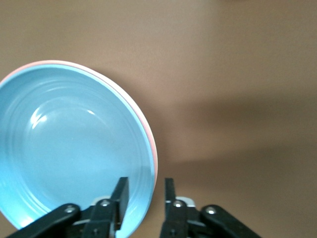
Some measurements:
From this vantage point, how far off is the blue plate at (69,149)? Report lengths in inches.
Estimated at 8.8 in.
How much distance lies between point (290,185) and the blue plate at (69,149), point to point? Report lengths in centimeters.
About 24.6 cm.
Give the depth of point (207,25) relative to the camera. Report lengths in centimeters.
Close to 18.8 cm.
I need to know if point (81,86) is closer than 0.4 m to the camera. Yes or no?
yes
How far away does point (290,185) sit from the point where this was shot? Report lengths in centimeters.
Maybe 19.9 cm.
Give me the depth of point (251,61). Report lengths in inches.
Looks like 7.3 in.
